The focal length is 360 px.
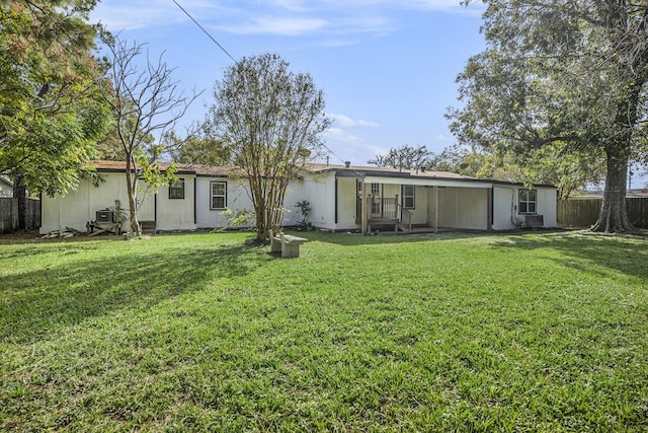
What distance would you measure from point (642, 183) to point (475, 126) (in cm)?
691

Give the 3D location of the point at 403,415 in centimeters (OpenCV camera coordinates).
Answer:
(50, 124, 225)

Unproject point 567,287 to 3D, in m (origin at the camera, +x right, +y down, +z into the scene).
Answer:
(3.58, 1.04, 5.30)

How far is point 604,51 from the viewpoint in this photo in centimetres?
629

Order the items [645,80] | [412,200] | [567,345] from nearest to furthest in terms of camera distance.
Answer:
1. [567,345]
2. [645,80]
3. [412,200]

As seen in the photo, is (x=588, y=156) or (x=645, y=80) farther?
(x=588, y=156)

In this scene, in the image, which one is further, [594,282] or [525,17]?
[525,17]

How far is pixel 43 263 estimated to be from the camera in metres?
7.11

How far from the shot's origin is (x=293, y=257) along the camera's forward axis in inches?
309

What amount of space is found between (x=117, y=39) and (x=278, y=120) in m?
7.05

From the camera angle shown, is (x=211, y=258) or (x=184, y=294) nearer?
(x=184, y=294)

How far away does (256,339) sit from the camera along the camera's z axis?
332cm

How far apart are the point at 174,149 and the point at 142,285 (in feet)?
54.4

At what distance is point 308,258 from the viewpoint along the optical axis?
25.6 ft

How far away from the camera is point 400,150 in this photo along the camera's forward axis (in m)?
39.7

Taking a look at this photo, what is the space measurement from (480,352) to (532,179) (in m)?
18.5

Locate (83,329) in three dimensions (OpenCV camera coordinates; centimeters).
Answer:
(-240, 112, 360)

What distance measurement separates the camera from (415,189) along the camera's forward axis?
57.2 feet

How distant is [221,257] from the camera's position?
7.93 meters

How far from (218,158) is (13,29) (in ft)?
16.1

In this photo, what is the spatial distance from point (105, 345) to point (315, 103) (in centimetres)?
780

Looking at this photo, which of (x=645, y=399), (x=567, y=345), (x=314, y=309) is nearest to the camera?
(x=645, y=399)

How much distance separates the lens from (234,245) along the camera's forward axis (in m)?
9.75
